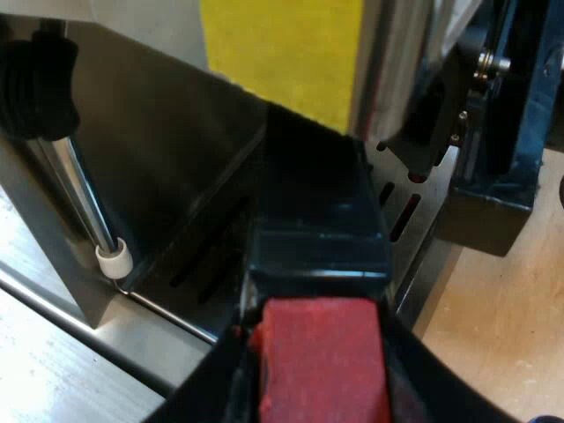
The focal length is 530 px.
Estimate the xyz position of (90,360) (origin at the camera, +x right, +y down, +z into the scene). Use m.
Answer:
(-0.088, 0.060, 0.239)

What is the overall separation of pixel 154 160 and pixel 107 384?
0.325 ft

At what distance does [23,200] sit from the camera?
0.19m

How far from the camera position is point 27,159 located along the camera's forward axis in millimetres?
175

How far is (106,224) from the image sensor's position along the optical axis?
0.697 feet

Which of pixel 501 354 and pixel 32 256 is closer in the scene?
pixel 32 256

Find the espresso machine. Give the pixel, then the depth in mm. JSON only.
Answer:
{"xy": [176, 159], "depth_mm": 250}

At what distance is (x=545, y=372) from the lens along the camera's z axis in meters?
0.30

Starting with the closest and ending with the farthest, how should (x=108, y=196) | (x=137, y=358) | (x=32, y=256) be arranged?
(x=108, y=196)
(x=137, y=358)
(x=32, y=256)

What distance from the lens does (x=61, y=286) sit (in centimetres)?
25.4

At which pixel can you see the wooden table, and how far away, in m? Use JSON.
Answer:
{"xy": [493, 336], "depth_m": 0.311}

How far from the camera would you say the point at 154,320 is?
24.7cm

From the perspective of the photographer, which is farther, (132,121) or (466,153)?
(132,121)

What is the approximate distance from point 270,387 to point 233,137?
0.747ft

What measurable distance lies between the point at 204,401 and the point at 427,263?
8.37 inches

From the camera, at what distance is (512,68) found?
0.15m

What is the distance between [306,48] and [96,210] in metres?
0.15

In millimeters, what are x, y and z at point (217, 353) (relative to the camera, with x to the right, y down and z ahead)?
(-12, 22, 92)

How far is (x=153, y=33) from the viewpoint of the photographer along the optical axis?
9.3 cm
